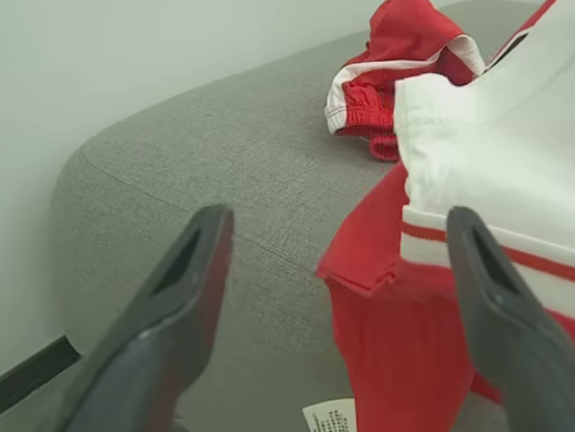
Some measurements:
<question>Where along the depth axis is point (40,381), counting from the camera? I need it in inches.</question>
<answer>Maybe 26.2 inches.</answer>
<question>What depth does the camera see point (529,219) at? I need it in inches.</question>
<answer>5.5 inches or so.</answer>
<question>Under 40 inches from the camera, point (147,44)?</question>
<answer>Yep</answer>
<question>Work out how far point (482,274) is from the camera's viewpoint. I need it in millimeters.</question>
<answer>That's 96 millimeters.</answer>
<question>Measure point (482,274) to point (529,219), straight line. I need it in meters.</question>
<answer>I get 0.054 meters.</answer>
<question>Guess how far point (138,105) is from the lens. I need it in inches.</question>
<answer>About 25.1 inches from the camera.</answer>
